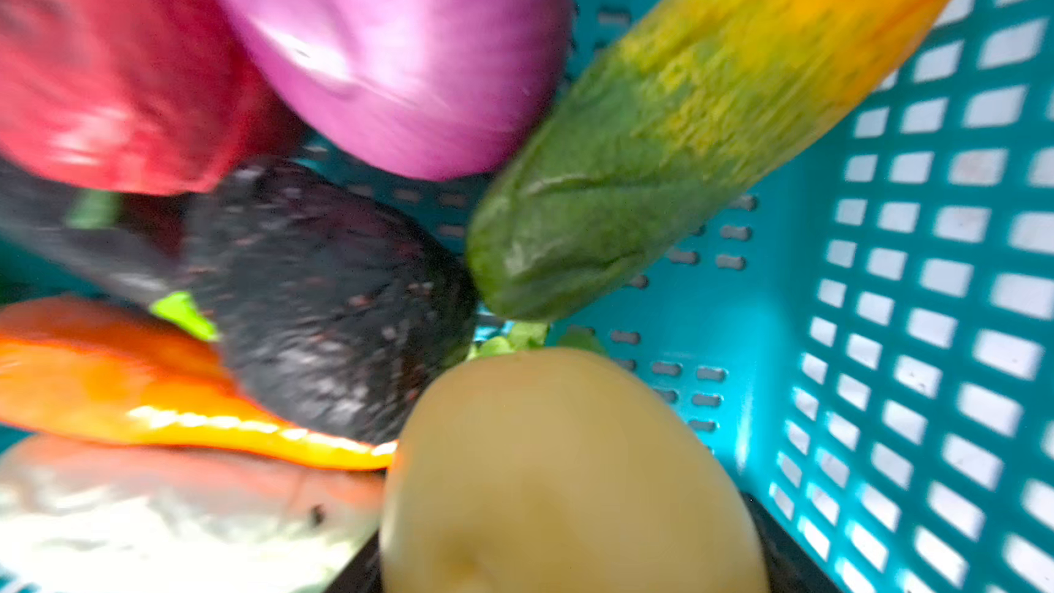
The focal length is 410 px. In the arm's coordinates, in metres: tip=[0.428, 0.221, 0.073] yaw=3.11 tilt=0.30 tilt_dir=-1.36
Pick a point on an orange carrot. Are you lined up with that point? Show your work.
Orange carrot: pixel (85, 368)
Going straight down, the gripper lands at: (568, 498)
Gap right in the image ≈ -0.132 m
Gap up in the image ≈ 0.026 m
Image right, in the arm's axes = (cos(yaw), sin(yaw)) = (cos(3.11), sin(3.11)) = (-1.000, 0.032)
Image up, in the arm's axes = (-sin(yaw), cos(yaw)) = (-0.032, -1.000)
Move = gap right × image right + gap up × image up = -0.132 × (-1.000, 0.032) + 0.026 × (-0.032, -1.000) = (0.131, -0.030) m
Target = tip + move = (0.428, 0.221) + (0.131, -0.030) = (0.559, 0.191) m
Distance to move = √(0.131² + (-0.030)²) = 0.134 m
Lined up (within 0.02 m)? 0.134 ≥ 0.02, so no
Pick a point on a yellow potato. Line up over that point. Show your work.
Yellow potato: pixel (567, 514)
Going straight down, the gripper lands at: (568, 498)
Gap right in the image ≈ 0.002 m
Gap up in the image ≈ 0.024 m, ignoring height (the point only appears below the landing spot because of the viewpoint)
Image right, in the arm's axes = (cos(yaw), sin(yaw)) = (cos(3.11), sin(3.11)) = (-1.000, 0.032)
Image up, in the arm's axes = (-sin(yaw), cos(yaw)) = (-0.032, -1.000)
Move = gap right × image right + gap up × image up = 0.002 × (-1.000, 0.032) + 0.024 × (-0.032, -1.000) = (-0.003, -0.024) m
Target = tip + move = (0.428, 0.221) + (-0.003, -0.024) = (0.425, 0.197) m
Distance to move = √((-0.003)² + (-0.024)²) = 0.024 m
Lined up already (within 0.02 m)? 0.024 ≥ 0.02, so no
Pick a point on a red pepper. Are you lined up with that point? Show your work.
Red pepper: pixel (122, 92)
Going straight down, the gripper lands at: (568, 498)
Gap right in the image ≈ -0.090 m
Gap up in the image ≈ 0.087 m
Image right, in the arm's axes = (cos(yaw), sin(yaw)) = (cos(3.11), sin(3.11)) = (-1.000, 0.032)
Image up, in the arm's axes = (-sin(yaw), cos(yaw)) = (-0.032, -1.000)
Move = gap right × image right + gap up × image up = -0.090 × (-1.000, 0.032) + 0.087 × (-0.032, -1.000) = (0.087, -0.090) m
Target = tip + move = (0.428, 0.221) + (0.087, -0.090) = (0.515, 0.131) m
Distance to move = √(0.087² + (-0.090)²) = 0.125 m
Lined up (within 0.02 m)? 0.125 ≥ 0.02, so no
